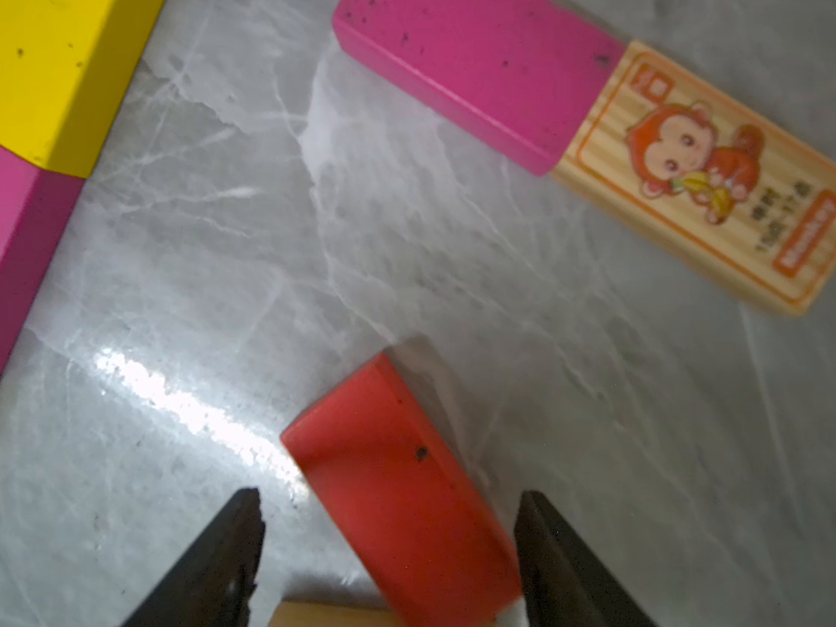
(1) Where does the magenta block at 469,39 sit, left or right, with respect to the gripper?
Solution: right
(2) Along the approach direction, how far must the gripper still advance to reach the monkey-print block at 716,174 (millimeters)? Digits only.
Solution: 27
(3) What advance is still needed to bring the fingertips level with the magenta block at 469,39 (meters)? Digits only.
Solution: 0.043
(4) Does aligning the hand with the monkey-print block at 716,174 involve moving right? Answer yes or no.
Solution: yes
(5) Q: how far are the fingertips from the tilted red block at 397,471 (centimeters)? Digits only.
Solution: 0.9
